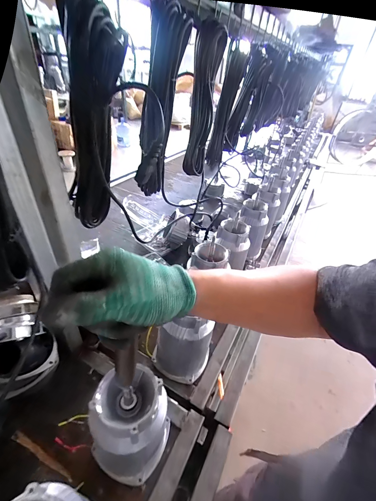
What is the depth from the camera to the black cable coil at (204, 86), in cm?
65.1
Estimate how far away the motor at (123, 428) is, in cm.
41.6
